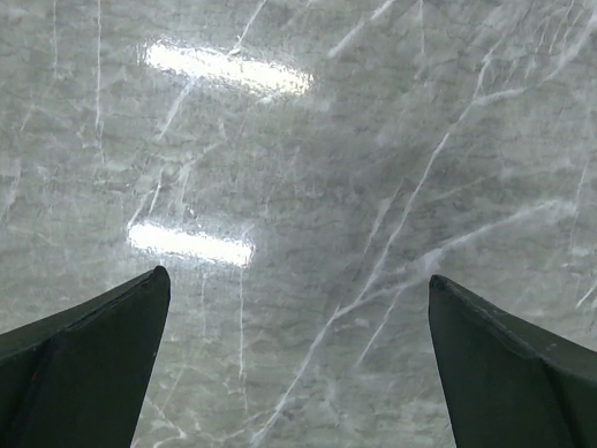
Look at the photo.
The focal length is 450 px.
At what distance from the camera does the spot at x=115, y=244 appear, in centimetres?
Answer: 26.5
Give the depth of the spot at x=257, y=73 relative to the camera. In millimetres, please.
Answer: 244
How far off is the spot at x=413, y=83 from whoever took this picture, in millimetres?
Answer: 244
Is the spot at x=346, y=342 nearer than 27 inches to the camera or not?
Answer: yep
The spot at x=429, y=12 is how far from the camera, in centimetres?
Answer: 23.6
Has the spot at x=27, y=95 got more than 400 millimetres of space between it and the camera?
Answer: nope
